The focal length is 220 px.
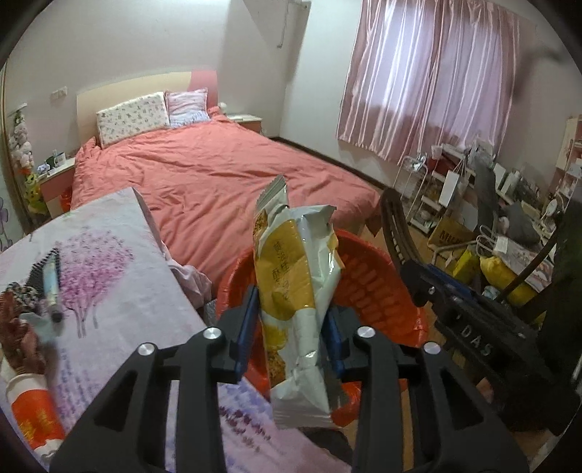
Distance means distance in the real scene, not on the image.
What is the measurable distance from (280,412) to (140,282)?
22.5cm

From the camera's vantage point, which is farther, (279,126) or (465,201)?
(279,126)

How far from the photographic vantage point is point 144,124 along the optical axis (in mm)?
1420

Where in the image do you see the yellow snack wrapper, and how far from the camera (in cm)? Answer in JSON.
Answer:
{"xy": [296, 291], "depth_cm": 9.5}

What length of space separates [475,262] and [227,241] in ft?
5.066

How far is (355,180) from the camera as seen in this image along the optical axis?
1.160m

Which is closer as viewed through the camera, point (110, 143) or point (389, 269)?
point (389, 269)

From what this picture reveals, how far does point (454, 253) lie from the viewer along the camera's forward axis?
4.637 feet

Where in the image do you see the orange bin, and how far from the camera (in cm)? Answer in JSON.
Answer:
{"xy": [367, 287], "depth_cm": 36.4}

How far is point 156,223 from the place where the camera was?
0.647 meters

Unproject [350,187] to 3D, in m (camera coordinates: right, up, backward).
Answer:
(0.302, 0.256, -1.082)

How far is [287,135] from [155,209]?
263.9 centimetres

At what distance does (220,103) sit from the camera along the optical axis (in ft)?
6.734

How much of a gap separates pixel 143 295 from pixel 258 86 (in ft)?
9.388

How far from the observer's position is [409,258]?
157 mm

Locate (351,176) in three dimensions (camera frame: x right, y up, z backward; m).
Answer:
(0.343, 0.344, -1.191)

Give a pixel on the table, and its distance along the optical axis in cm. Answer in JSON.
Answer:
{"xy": [120, 291], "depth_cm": 20.4}

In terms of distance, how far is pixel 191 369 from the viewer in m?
0.056

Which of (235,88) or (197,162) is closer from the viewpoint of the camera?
(197,162)

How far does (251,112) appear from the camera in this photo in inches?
97.23
